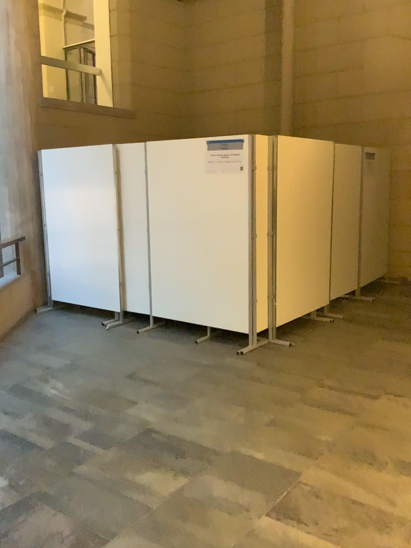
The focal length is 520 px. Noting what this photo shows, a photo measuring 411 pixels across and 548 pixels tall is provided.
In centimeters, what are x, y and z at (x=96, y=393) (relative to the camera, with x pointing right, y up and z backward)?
(-79, -87, -384)

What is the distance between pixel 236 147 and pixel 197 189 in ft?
1.83

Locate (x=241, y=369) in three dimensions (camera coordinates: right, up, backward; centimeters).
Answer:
(30, -78, -430)

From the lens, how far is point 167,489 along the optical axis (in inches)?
104

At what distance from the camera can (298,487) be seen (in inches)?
103

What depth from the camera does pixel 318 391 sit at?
12.5 feet

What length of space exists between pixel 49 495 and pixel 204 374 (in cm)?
180

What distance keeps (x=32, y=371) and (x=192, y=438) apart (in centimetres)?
175

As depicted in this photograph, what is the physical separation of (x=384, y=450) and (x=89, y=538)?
5.44 feet

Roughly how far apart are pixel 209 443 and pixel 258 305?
191cm

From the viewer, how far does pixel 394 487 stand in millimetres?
2614

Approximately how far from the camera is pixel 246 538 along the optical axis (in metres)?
2.26

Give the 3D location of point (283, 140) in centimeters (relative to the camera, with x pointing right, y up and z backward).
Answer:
(71, 121, -470)

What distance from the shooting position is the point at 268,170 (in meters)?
4.64

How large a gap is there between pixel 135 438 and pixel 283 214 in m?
2.55

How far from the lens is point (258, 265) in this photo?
15.5ft

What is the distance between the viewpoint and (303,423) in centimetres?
331

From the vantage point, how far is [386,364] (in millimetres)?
4280
